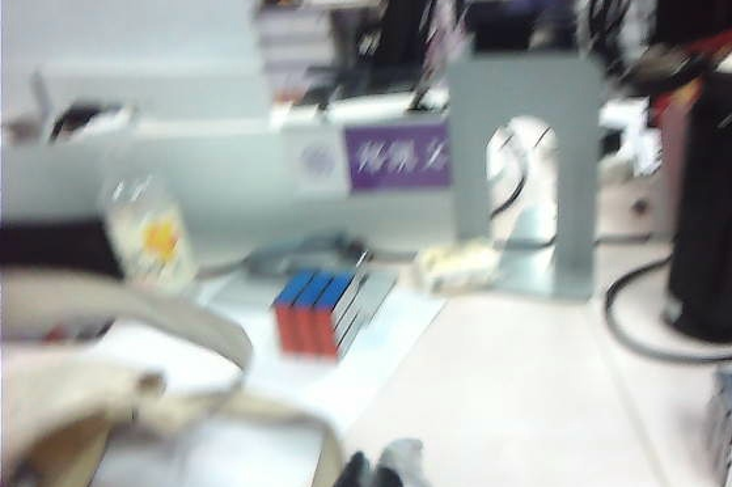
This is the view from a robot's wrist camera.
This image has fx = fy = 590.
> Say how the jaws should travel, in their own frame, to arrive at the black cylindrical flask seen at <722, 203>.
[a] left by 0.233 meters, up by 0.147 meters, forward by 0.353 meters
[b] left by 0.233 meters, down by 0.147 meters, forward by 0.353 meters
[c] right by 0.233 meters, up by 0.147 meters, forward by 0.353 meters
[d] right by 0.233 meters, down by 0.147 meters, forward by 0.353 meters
[d]
